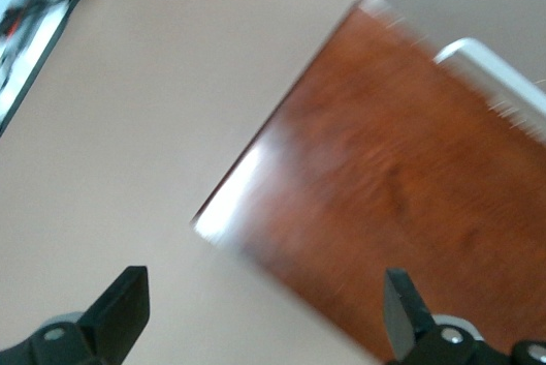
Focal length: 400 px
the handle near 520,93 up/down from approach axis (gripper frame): 8.5 centimeters up
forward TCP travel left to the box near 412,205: 19.1 centimeters
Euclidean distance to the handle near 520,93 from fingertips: 32.9 centimeters
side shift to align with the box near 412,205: 11.8 centimeters right
